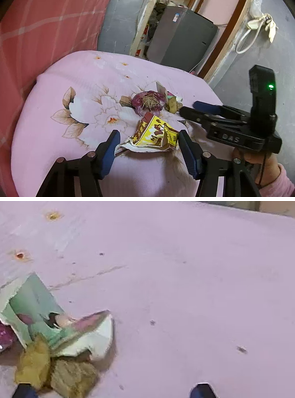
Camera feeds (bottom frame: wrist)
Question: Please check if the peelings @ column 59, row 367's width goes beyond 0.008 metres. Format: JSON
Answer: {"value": true}

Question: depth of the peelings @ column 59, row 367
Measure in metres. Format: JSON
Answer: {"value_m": 0.14}

